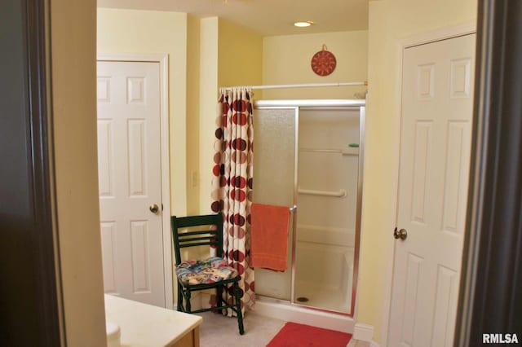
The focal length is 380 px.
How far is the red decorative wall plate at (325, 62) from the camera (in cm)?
364.9
